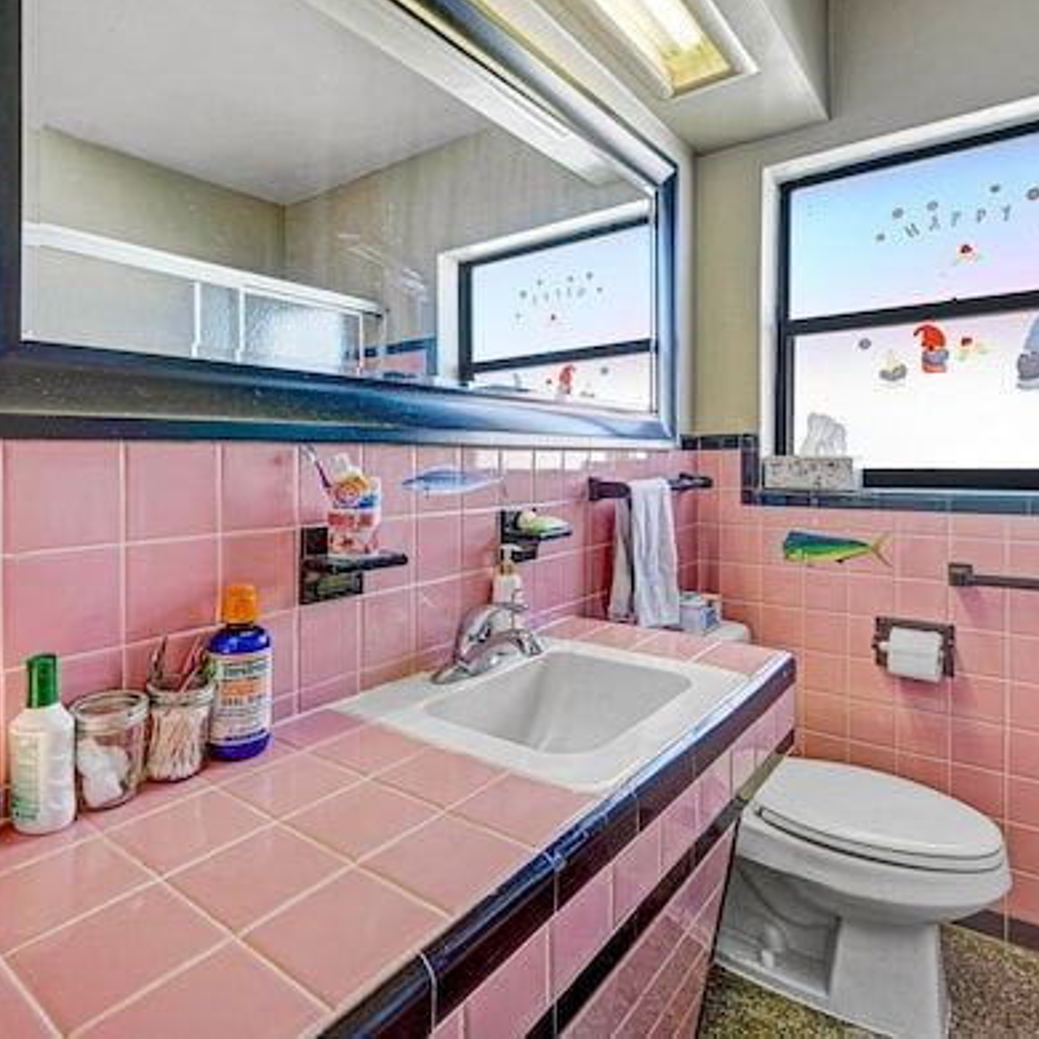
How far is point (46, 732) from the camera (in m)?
0.62
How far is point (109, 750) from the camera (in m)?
0.67
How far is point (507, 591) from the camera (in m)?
1.23
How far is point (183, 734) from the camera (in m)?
0.72
